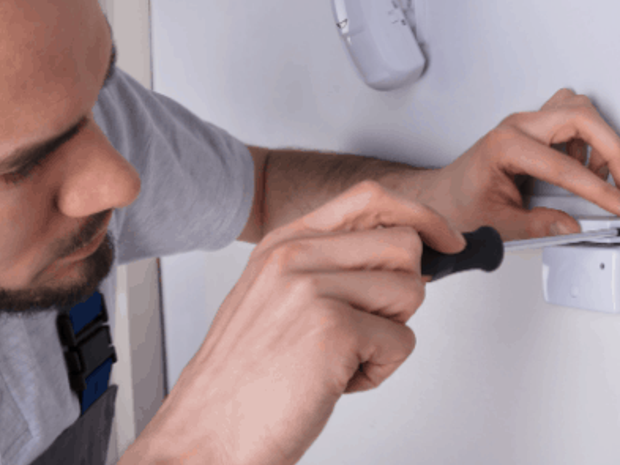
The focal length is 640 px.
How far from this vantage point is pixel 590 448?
1.57ft

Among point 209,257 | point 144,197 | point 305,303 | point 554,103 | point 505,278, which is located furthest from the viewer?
point 209,257

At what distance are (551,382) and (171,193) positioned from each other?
486 mm

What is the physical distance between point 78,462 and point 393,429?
44 centimetres

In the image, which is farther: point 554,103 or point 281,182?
point 281,182

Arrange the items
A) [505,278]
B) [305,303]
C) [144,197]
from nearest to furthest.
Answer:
[305,303] < [505,278] < [144,197]

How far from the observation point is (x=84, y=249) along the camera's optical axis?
1.93 feet

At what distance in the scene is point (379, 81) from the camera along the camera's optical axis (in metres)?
0.63

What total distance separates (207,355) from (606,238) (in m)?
0.29

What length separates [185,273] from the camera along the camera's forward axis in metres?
1.15

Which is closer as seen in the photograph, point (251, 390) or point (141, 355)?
point (251, 390)

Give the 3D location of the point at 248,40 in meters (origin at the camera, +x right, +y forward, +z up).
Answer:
(-0.08, 0.91, 0.27)

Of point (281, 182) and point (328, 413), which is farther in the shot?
point (281, 182)

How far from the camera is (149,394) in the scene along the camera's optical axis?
1.23 m

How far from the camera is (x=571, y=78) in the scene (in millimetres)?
478

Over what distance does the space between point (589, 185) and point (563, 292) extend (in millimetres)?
96

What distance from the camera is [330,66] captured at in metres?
0.75

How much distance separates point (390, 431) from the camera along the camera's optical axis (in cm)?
71

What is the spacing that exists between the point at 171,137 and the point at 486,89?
41cm

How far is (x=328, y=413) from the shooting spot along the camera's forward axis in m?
0.40

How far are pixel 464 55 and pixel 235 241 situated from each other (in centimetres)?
51

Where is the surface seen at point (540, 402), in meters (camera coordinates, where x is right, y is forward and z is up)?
(0.19, 0.52, -0.14)

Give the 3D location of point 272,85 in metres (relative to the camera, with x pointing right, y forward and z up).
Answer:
(-0.05, 0.88, 0.20)
